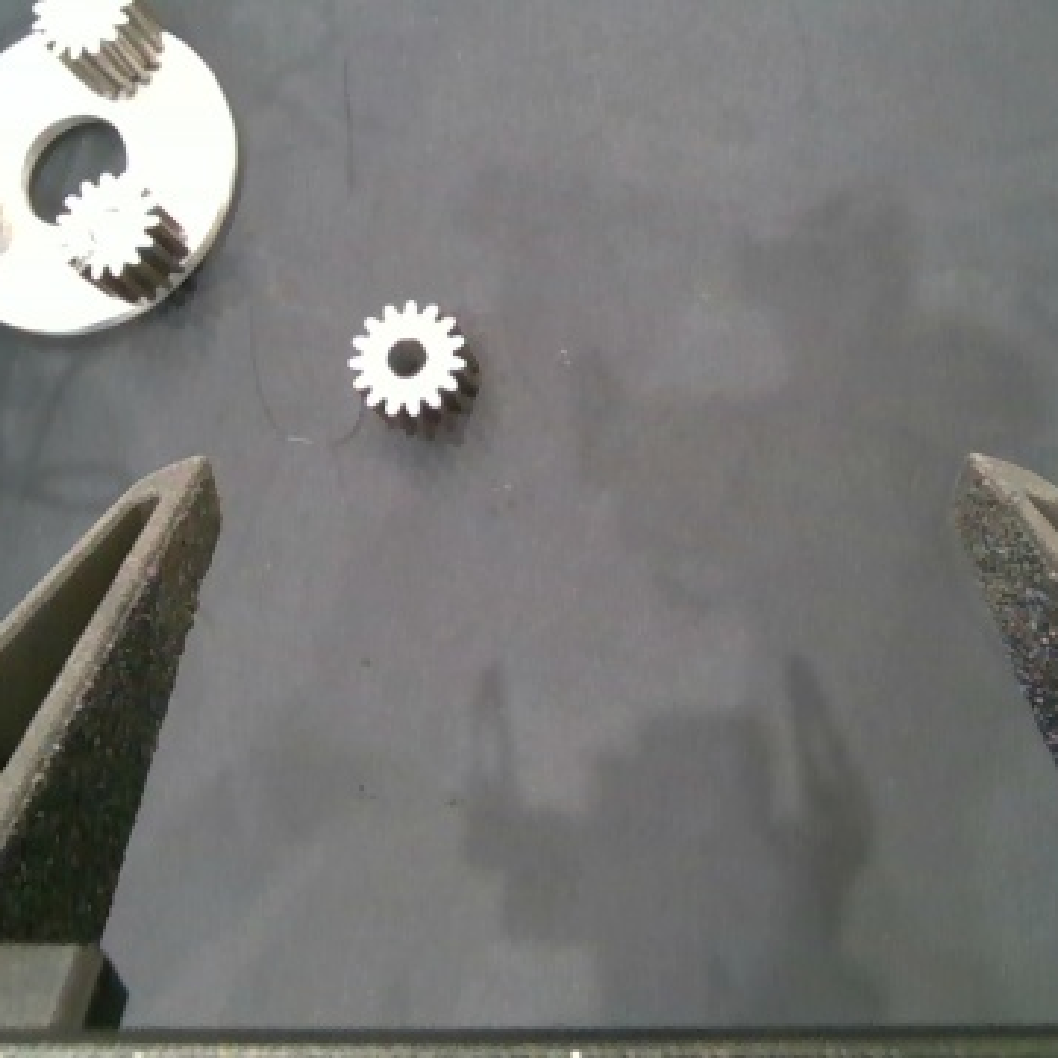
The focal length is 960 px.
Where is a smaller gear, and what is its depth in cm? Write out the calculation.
Location: (415, 371)
Endpoints: (368, 404), (458, 333)
Span in the image = √((458 − 368)² + (404 − 333)²) = 115 px
Actual span ≈ 4.0 cm
Depth = focal length × actual span / span in the image = 960 × 4.0 / 115 = 33.4 cm
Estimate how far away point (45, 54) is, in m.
0.398
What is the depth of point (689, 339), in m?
0.341
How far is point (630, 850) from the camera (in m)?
0.316
